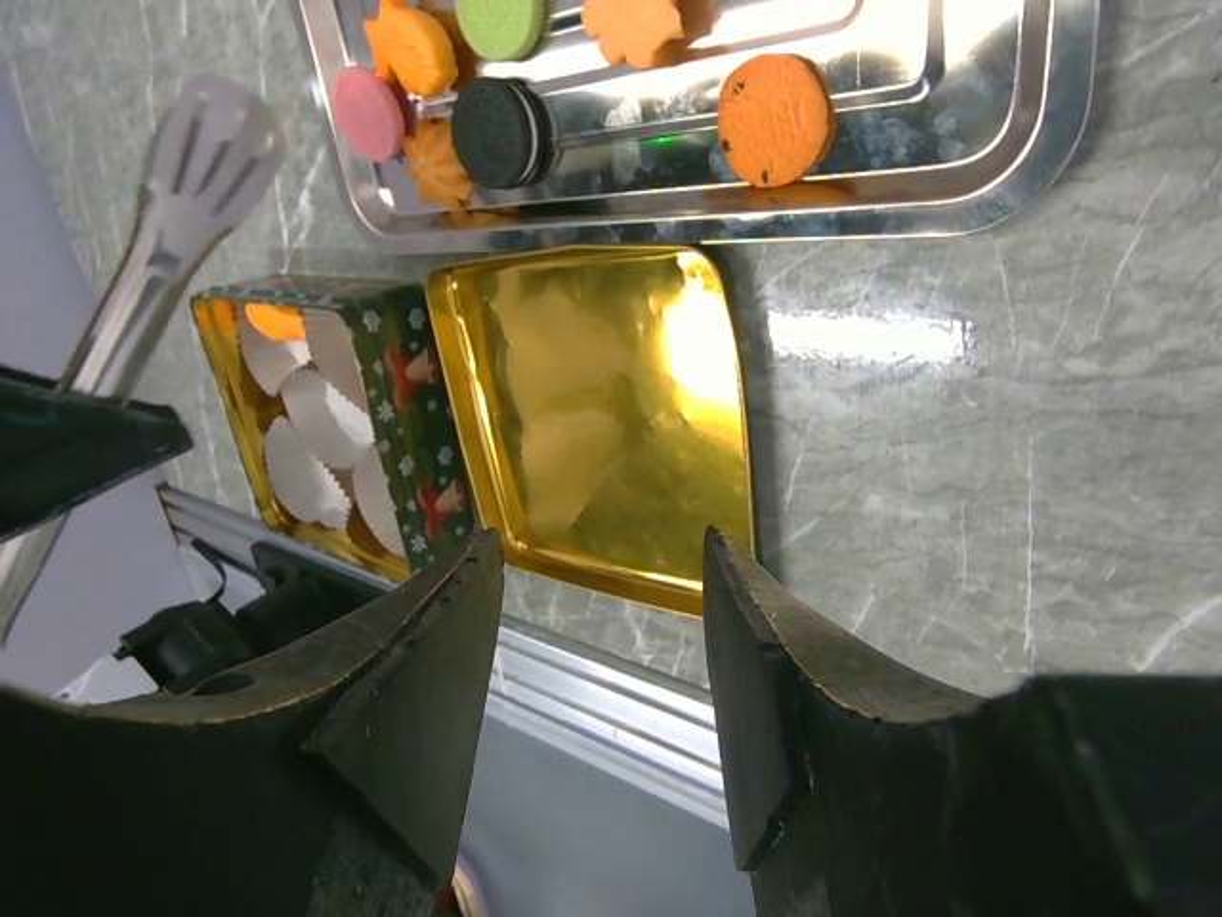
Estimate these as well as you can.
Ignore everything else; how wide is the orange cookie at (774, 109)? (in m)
0.041 metres.
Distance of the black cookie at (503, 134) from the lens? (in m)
0.319 metres.
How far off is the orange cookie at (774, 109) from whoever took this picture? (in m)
0.255 metres.
